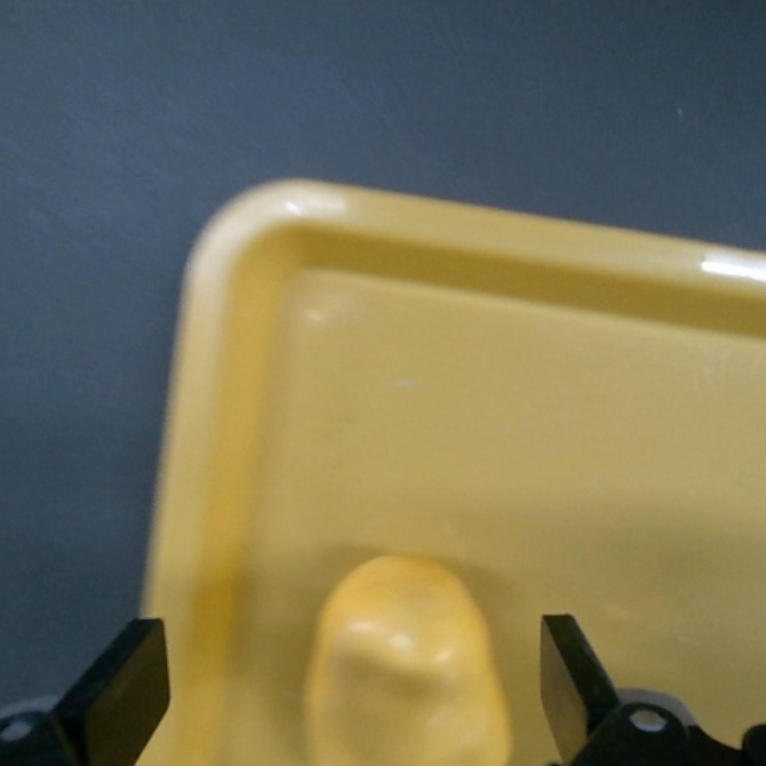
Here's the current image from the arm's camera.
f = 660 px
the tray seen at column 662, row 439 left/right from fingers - 10.7 centimeters right
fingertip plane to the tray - 8.0 centimeters
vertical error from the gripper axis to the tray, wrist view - 4.5 centimeters up
